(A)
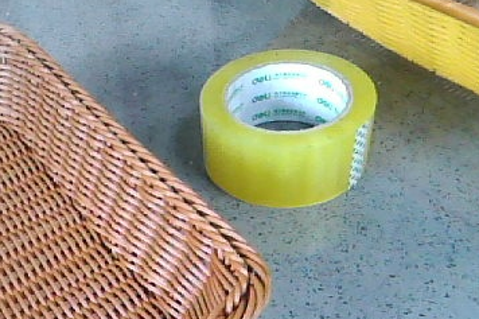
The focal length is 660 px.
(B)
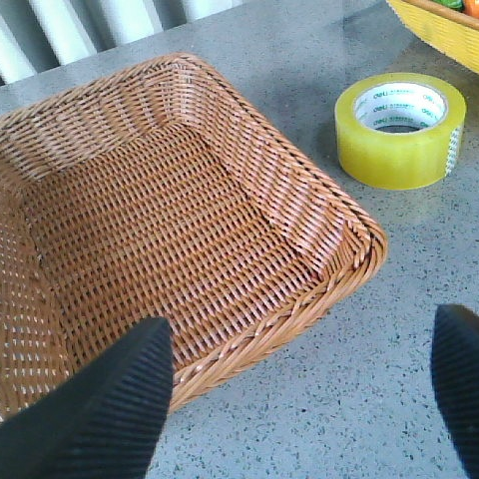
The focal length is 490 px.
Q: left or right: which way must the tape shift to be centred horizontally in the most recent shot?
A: left
